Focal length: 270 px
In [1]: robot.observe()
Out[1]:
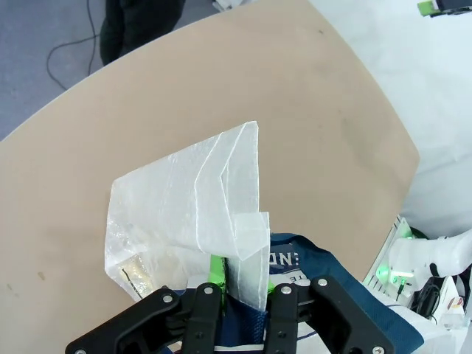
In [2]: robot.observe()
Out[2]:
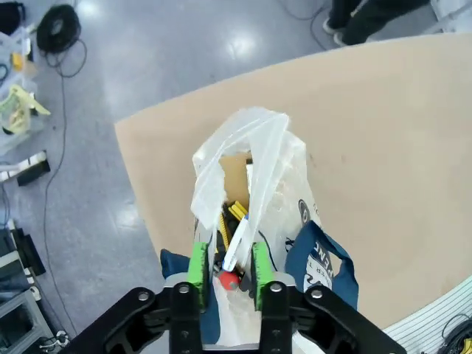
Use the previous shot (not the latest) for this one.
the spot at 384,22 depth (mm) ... 722
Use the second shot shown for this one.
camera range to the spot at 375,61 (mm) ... 419
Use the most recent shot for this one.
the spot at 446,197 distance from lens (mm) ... 444
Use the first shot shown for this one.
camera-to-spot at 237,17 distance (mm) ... 471
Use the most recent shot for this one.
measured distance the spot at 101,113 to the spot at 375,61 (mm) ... 1356
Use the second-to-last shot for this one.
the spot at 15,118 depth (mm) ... 1004
